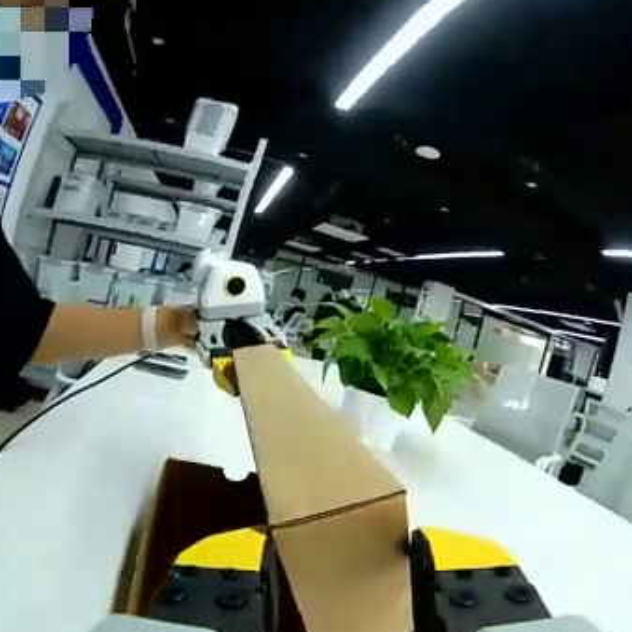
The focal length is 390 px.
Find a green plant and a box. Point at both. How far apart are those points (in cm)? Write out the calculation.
Green plant: at (401, 360), depth ≈ 78.2 cm
Box: at (323, 496), depth ≈ 10.7 cm
Difference across the image ≈ 14.9 cm
Depth difference = 78.2 − 10.7 = 67.5 cm
Distance = √(difference across the image² + depth difference²) = √(14.9² + 67.5²) = 69.1 cm
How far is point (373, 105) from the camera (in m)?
2.67
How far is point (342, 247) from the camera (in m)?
5.20
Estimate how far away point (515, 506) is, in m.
0.69
